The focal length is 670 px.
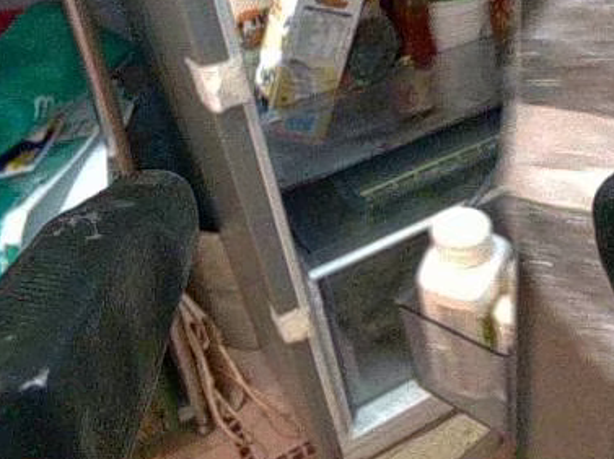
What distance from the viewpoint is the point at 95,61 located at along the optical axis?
60.5 centimetres

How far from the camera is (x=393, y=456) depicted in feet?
2.781

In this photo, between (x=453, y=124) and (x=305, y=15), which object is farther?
(x=453, y=124)

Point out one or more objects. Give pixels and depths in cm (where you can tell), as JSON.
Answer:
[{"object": "milk carton", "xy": [311, 8], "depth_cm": 62.1}, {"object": "white bottle", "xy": [466, 269]}, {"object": "shelves", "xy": [378, 91], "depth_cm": 69.5}]

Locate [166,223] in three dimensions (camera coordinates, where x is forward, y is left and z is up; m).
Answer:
(0.090, 0.018, 0.001)

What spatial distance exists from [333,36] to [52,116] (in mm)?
309

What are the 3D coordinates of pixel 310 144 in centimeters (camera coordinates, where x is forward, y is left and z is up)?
(69.6, -0.4, 9.1)

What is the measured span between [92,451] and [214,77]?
1.391 ft

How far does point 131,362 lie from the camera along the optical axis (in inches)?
3.12

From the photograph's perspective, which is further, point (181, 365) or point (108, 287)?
point (181, 365)

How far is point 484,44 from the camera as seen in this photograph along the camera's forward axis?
719 millimetres

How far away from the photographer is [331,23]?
2.082 ft

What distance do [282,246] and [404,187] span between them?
0.197 metres

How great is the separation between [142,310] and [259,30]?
0.656 m

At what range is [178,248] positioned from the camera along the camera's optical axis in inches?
3.75

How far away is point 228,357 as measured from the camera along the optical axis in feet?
3.018

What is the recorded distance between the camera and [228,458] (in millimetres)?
950

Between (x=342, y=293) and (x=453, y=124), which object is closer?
(x=342, y=293)
